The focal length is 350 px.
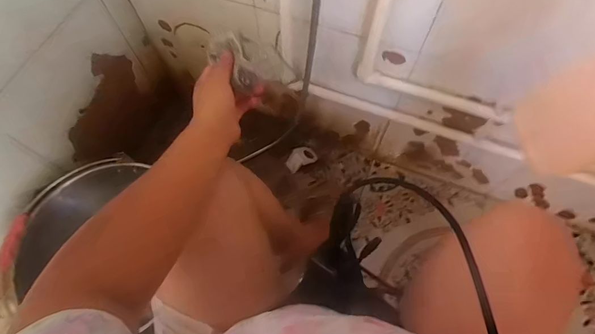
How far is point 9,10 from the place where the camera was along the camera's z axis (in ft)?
1.79

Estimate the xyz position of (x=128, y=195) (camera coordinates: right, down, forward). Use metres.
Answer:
(-0.189, 0.032, 0.392)

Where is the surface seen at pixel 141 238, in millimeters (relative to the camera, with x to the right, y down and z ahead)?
(-176, 80, 395)

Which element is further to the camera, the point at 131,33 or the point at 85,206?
the point at 131,33

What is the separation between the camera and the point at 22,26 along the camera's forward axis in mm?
573

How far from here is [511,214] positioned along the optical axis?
0.42m

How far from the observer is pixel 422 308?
451mm

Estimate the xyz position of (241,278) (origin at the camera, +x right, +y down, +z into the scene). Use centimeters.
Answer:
(-9.1, 18.3, 57.7)

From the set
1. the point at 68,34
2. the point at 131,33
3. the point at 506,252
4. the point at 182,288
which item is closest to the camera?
the point at 506,252

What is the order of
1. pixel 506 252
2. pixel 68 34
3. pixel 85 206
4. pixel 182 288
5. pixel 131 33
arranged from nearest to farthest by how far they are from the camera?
pixel 506 252 < pixel 182 288 < pixel 85 206 < pixel 68 34 < pixel 131 33

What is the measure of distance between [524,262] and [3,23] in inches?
31.99

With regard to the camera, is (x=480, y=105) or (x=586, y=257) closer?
(x=480, y=105)

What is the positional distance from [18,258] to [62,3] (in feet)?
1.46

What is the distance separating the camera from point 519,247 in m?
0.42

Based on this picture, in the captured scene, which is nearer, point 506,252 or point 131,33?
point 506,252

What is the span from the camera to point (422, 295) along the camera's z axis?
17.88 inches

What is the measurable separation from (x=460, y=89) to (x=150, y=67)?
2.328 feet

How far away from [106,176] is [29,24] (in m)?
0.28

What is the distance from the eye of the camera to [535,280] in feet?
1.35

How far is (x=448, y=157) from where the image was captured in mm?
808

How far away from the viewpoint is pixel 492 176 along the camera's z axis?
2.685 ft

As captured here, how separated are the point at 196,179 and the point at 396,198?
55.4 cm

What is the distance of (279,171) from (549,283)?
617 millimetres
